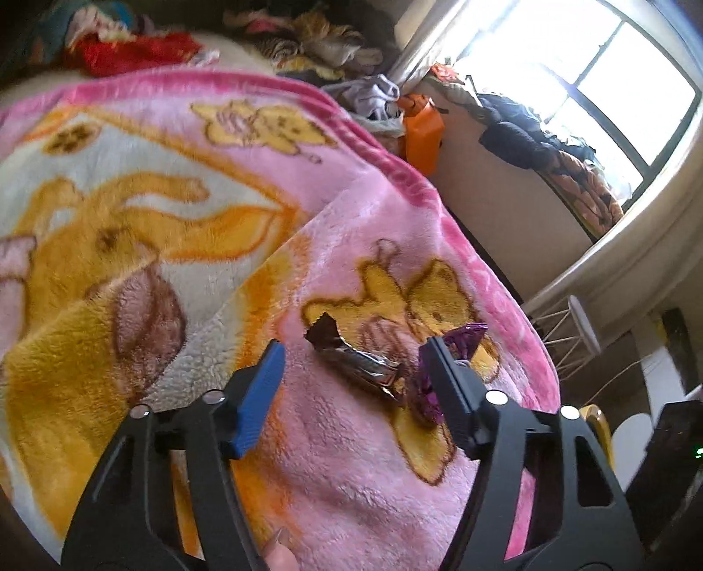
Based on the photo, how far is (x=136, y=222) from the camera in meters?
0.148

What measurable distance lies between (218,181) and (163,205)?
6.0cm

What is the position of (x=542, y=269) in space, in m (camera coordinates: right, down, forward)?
(1.039, -0.058, 1.209)

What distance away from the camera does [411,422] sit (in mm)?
167

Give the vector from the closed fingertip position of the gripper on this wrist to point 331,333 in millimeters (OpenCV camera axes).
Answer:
(-11, -4, 25)

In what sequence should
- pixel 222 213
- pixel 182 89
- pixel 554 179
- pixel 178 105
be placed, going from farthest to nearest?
pixel 554 179
pixel 182 89
pixel 178 105
pixel 222 213

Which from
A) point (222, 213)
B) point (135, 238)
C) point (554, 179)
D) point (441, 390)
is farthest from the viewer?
point (554, 179)

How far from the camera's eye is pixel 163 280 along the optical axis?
0.128 metres

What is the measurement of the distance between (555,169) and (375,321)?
4.668 ft

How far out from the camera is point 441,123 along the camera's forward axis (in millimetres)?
1175

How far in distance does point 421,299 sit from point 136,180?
289 mm

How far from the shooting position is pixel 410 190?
366 mm

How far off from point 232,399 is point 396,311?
172 mm

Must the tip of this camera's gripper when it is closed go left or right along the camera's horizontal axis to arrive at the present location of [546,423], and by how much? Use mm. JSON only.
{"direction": "right", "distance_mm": 65}

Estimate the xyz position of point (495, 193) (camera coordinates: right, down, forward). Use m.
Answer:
(0.798, -0.477, 1.293)

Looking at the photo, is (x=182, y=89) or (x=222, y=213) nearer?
(x=222, y=213)

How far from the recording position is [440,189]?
4.985 ft

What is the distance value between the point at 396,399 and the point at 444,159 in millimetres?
1585

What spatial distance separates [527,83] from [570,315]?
1.775 metres

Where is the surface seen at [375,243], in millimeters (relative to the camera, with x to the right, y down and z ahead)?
(22, -35, 256)

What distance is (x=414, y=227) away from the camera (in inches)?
11.43

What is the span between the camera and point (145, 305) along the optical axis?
115 mm

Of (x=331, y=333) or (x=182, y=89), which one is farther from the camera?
(x=182, y=89)

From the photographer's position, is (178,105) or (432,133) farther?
(432,133)

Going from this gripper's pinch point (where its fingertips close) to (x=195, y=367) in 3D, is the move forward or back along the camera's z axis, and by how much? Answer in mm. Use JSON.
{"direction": "back", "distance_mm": 22}

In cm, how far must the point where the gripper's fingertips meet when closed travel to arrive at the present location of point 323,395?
3.6

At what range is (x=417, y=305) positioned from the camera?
249 millimetres
